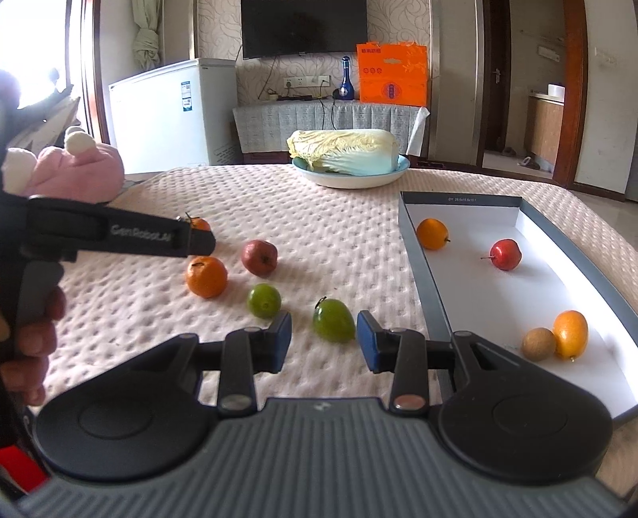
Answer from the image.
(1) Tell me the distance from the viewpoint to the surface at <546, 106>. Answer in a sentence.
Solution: Its depth is about 222.9 cm.
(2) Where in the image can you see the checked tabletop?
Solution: This photo doesn't show any checked tabletop.
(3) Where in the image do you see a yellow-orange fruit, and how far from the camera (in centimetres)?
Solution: <570, 334>, 14.5 cm
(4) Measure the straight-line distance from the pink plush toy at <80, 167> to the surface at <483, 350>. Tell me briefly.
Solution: Approximately 57.7 cm.
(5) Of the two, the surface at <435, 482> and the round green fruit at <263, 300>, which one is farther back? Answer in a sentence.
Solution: The farther one is the round green fruit at <263, 300>.
